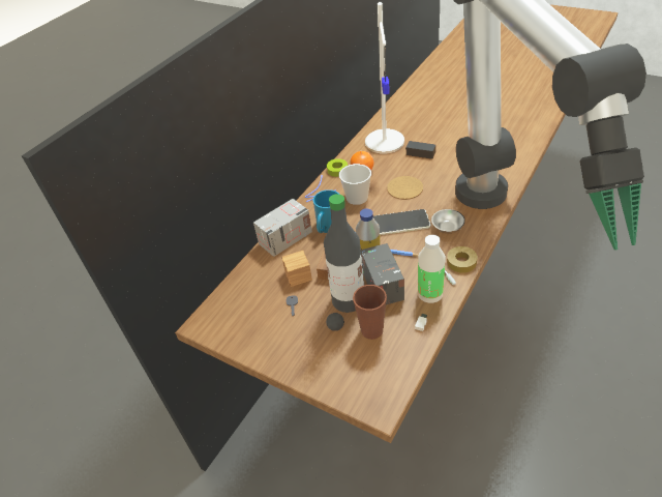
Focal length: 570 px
> distance from camera to the cup at 359,189?
(A) 0.97 m (B) 1.51 m
B
> How do the coaster at 404,187 and the point at 577,225 compare, which is closer to the camera?
(A) the point at 577,225 (B) the coaster at 404,187
B
> please estimate depth for the box at 282,227
(A) 1.41 m (B) 2.31 m
A
> For the point at 560,25 and the point at 237,204, whose distance to the camera is larger?
(A) the point at 560,25 (B) the point at 237,204
B
> What distance separates the point at 277,274 from the camera?
(A) 1.40 m (B) 0.97 m
A
> Check whether the distance from the camera to the point at 473,26 is below 1 m.
(A) Yes (B) No
B
> What's the camera's distance to the point at 309,151?
(A) 1.98 m (B) 1.15 m
A
> How far back from the lens is the point at 233,163?
(A) 2.40 m (B) 1.62 m
B
